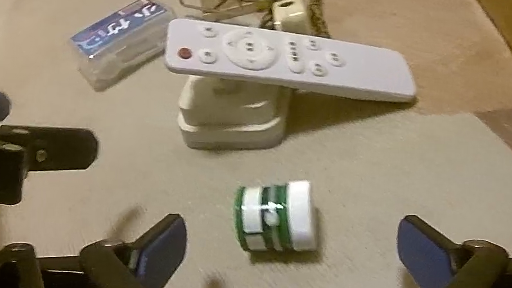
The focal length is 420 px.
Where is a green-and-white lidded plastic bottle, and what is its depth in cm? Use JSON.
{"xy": [276, 218], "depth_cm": 17.2}
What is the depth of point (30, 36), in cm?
39.8
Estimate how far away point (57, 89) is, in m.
0.312
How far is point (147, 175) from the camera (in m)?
0.233
